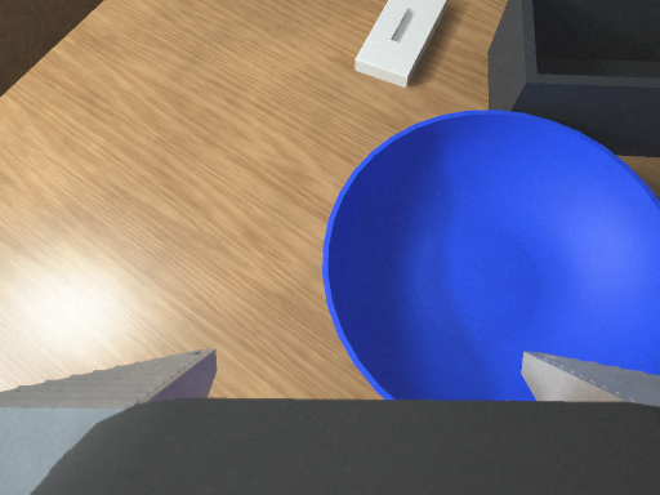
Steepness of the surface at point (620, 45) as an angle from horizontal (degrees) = 90
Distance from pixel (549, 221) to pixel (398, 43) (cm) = 16.4
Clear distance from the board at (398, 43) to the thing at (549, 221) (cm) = 6.7
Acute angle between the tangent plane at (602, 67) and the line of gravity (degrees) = 90
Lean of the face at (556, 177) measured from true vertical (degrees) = 42
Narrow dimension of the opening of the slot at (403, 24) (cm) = 0.7
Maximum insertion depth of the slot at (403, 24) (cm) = 0.4
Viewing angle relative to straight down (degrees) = 19
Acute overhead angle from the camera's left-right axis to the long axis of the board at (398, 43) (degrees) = 64
